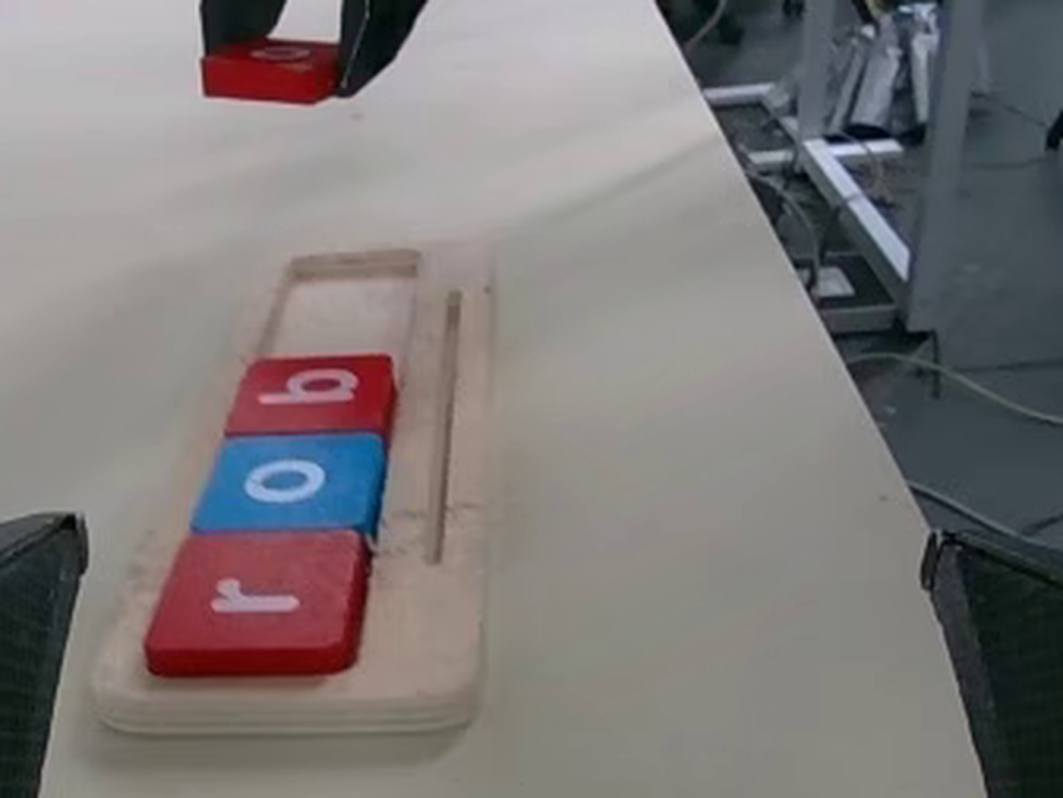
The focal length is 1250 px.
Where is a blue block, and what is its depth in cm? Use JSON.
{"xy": [272, 481], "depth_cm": 21.9}
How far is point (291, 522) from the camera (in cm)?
20.7
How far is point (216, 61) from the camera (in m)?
0.345
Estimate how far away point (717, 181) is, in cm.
36.1
